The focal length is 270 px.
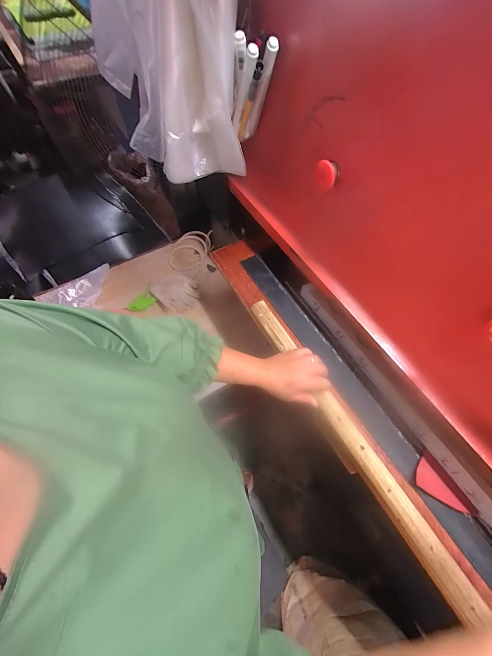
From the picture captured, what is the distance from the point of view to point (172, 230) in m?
1.742

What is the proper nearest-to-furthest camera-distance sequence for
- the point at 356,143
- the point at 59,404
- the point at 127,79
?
the point at 59,404, the point at 356,143, the point at 127,79

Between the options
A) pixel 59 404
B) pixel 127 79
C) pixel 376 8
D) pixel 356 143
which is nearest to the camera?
pixel 59 404

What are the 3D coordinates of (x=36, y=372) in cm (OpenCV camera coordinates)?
(-16.9, 3.6, 21.9)

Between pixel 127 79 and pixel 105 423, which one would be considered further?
pixel 127 79

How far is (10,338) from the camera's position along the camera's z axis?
21.8 centimetres

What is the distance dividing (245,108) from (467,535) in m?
0.742

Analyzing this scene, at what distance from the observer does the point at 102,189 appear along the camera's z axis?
1.424m

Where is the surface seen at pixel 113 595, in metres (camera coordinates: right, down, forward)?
(-0.079, 0.160, 0.163)

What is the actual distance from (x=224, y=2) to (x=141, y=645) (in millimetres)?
612

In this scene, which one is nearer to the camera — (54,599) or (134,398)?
(54,599)

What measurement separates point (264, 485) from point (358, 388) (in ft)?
3.665

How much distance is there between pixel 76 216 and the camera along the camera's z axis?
4.690ft

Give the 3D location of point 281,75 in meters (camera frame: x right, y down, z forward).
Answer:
(0.052, -0.371, 0.399)

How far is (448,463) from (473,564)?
0.136m

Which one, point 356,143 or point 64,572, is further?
point 356,143

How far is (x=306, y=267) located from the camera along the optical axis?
52.0cm

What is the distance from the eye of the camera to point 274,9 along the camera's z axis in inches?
13.93

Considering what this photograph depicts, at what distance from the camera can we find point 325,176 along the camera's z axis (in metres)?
0.385

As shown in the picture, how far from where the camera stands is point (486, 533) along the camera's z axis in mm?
407

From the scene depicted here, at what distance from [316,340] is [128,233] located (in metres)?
1.164

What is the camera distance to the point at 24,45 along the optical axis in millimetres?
1807

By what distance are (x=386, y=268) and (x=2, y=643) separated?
1.771 ft
